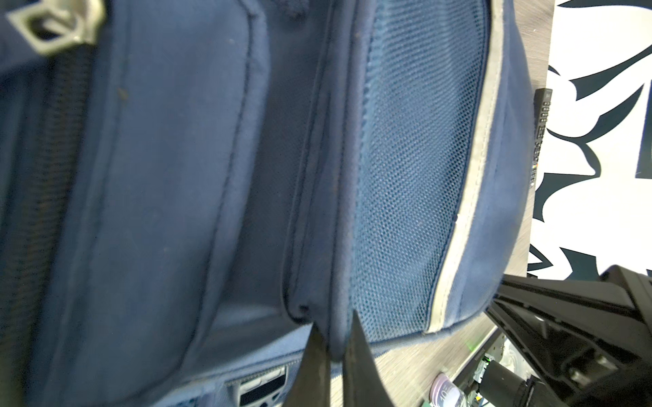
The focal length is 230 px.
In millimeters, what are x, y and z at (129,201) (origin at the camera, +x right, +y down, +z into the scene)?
(-61, 1, 68)

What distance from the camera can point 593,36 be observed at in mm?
441

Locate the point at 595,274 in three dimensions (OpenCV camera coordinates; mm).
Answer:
(589, 163, 508)

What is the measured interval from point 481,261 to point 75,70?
0.580 ft

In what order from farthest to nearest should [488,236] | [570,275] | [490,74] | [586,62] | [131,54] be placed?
1. [570,275]
2. [586,62]
3. [488,236]
4. [490,74]
5. [131,54]

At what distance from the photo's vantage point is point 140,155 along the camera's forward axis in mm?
67

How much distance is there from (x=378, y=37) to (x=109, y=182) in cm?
8.6

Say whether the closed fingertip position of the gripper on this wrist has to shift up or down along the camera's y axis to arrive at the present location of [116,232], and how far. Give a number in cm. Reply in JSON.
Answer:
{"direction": "up", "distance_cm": 4.1}

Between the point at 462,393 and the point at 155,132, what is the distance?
0.485 metres

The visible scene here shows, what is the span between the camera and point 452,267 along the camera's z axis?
11.1cm

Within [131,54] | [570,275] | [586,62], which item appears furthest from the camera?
[570,275]

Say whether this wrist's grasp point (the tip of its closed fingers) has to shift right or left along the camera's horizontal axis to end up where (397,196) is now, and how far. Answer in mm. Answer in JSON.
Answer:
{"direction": "right", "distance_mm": 26}

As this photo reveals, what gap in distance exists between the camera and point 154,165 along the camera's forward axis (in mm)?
69

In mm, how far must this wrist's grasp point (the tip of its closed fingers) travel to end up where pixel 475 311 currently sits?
94

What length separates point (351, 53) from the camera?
2.47 inches

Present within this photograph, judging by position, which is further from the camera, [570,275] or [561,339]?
[570,275]

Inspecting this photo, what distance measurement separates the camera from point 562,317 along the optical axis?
0.427 feet

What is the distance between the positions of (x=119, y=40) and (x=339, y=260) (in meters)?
0.085

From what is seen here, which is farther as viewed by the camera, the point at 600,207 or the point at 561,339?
the point at 600,207

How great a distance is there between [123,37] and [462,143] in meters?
0.123

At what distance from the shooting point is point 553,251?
1.837 ft

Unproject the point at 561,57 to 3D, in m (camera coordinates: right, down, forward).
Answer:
(0.486, -0.275, 0.481)

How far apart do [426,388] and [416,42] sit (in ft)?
1.391

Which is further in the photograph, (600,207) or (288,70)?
(600,207)

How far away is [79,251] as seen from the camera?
6.7 centimetres

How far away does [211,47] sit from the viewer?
6.8cm

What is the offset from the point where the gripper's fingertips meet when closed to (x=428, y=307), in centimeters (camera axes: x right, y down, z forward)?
(4.7, -0.1, 1.6)
